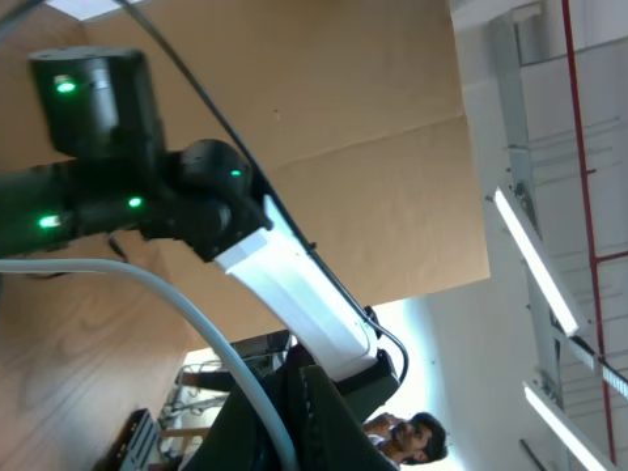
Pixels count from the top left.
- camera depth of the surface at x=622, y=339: 335.8 centimetres
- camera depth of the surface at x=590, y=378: 352.8 centimetres
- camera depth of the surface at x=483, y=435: 411.2 centimetres
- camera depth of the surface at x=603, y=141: 300.5 centimetres
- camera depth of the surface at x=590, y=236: 316.1 centimetres
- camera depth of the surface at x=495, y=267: 369.1 centimetres
